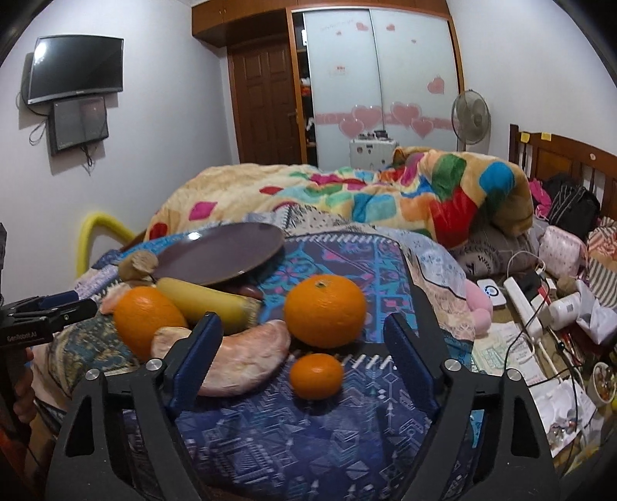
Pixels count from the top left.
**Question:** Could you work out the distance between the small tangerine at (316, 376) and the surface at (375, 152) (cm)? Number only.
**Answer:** 174.6

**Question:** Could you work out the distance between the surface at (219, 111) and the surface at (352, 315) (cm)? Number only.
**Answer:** 290.7

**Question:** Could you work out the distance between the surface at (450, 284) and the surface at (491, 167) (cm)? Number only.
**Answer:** 31.5

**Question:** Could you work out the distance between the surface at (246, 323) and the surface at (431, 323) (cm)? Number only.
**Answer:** 15.9

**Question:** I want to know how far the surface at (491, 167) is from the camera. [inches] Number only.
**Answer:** 16.2

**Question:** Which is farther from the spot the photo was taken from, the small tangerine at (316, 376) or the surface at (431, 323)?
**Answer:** surface at (431, 323)

